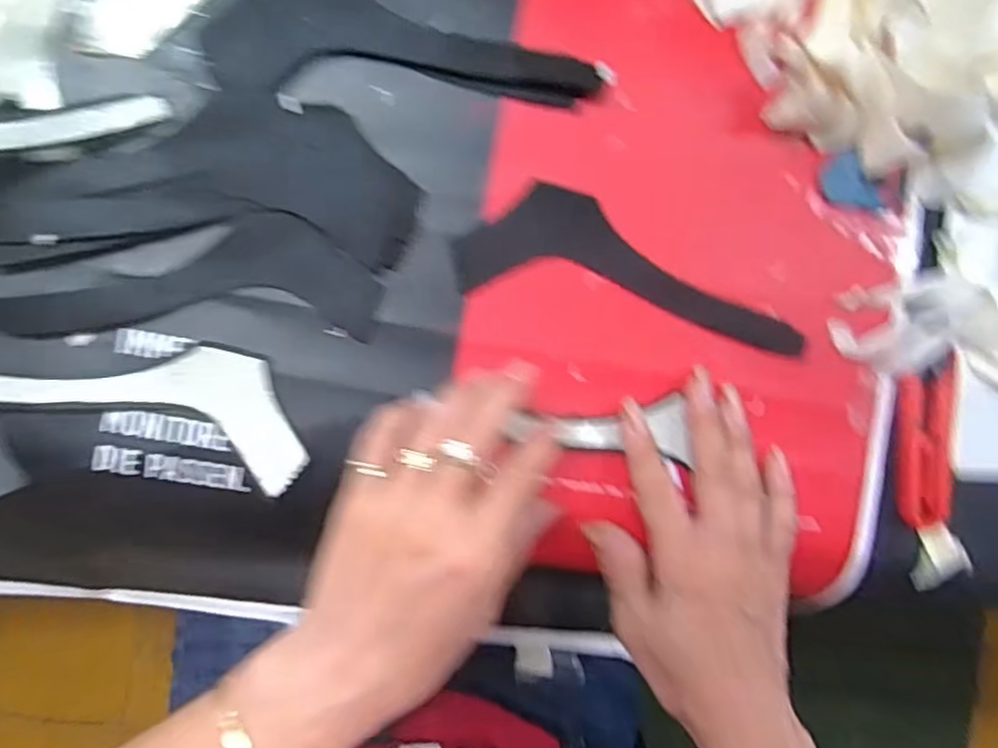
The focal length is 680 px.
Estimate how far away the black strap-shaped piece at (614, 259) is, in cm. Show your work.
Endpoints: (455, 268), (803, 335)
Real size ~ 18.2 cm
Size in the image = sqrt((803 - 455)**2 + (335 - 268)**2) = 354 px
Distance = focal length * real size / size in the image = 680 * 18.2 / 354 = 35.0 cm
